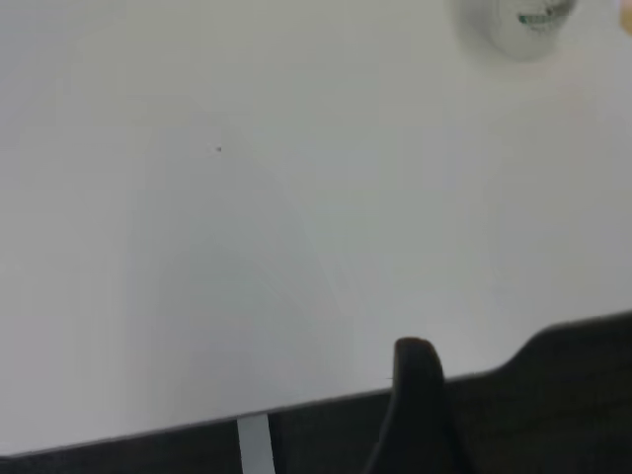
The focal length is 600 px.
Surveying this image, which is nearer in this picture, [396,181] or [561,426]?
[396,181]

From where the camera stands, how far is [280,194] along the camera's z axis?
0.552m

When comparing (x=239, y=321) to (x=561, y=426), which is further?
(x=561, y=426)

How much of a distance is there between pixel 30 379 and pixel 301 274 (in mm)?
235

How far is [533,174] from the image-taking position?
0.551m

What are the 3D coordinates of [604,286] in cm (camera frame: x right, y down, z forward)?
(23.3, 3.5, 50.6)

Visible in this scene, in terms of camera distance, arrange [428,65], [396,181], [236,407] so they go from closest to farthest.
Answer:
1. [236,407]
2. [396,181]
3. [428,65]

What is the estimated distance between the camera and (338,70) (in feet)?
1.981

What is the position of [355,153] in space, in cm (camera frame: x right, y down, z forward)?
(3.1, -8.5, 56.6)

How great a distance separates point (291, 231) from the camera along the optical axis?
53.7cm

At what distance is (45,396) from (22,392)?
20 mm

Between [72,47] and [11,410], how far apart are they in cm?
36.4

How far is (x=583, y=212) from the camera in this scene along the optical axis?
534 mm

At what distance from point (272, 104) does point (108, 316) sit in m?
0.250

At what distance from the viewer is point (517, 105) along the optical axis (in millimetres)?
580

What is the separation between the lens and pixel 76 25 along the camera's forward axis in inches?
25.13

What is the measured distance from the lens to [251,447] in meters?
1.463

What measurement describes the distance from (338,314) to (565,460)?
1130 millimetres

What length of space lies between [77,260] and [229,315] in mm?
146

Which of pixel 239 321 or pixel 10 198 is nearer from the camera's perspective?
pixel 239 321

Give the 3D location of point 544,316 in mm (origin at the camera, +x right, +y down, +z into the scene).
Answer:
(181, 59, 497)

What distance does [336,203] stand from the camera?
1.791 feet

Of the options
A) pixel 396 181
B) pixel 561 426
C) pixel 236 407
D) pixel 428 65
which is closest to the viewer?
pixel 236 407
